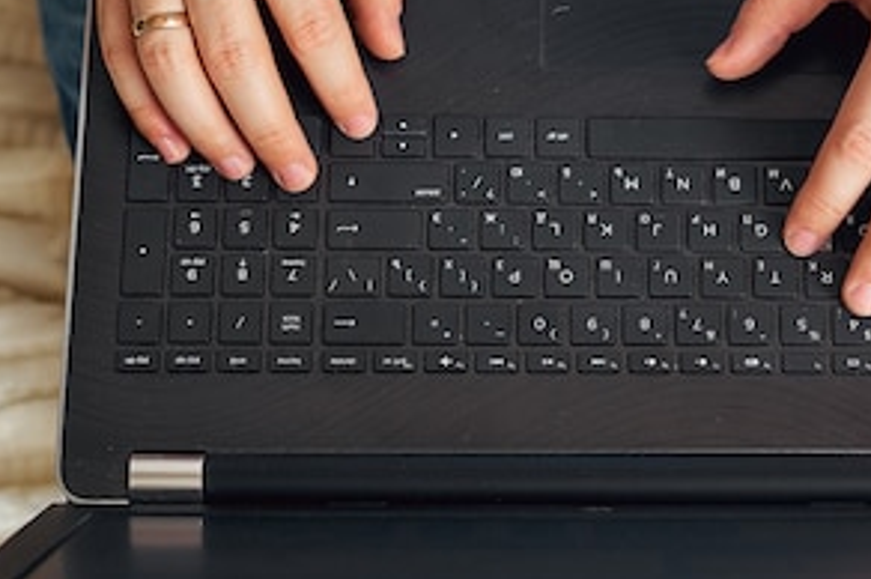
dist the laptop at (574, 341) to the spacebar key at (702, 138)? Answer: Somewhere around 3.5 inches.
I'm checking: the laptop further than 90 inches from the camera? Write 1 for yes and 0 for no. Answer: 0
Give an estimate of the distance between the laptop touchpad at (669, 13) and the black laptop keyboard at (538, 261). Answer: It's about 4.3 inches.
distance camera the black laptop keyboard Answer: Maybe 41.6 inches.
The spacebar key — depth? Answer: Roughly 42.0 inches from the viewpoint.
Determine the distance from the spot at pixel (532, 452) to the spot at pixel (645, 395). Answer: approx 1.8 inches
